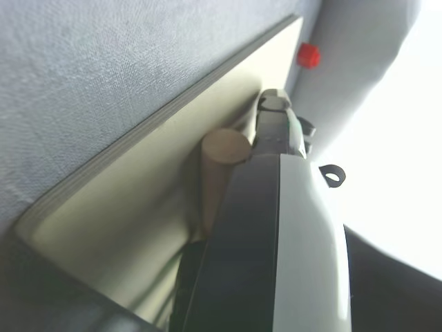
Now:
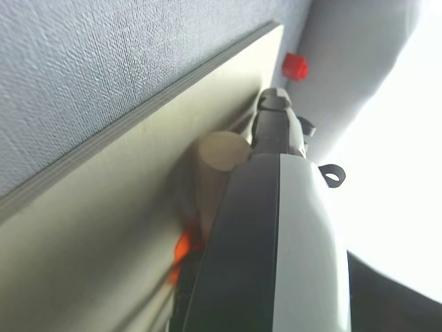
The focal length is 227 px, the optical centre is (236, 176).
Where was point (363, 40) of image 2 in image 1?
[369, 31]
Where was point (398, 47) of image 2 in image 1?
[401, 37]
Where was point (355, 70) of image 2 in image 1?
[362, 58]
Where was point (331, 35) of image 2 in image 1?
[341, 27]
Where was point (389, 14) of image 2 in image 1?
[393, 8]
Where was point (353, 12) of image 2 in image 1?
[360, 7]
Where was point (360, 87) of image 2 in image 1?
[366, 73]
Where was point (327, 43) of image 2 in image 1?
[337, 34]
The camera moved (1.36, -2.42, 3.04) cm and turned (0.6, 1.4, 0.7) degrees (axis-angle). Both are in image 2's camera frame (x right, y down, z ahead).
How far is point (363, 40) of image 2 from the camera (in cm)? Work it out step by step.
Match in image 1: (369, 31)
Lens distortion: small
With the camera's turn undone = (369, 31) rotated by (-0.6, -1.4, -0.7) degrees = (359, 35)
Parallax in y = 35 - 40 = -5 px, too small to triangulate
Estimated depth ≈ 19.0 cm
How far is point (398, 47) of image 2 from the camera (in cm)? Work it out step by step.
Match in image 1: (401, 37)
Lens distortion: small
With the camera's turn undone = (401, 37) rotated by (-0.6, -1.4, -0.7) degrees = (390, 41)
Parallax in x = 390 - 398 = -8 px, too small to triangulate
Estimated depth ≈ 19.2 cm
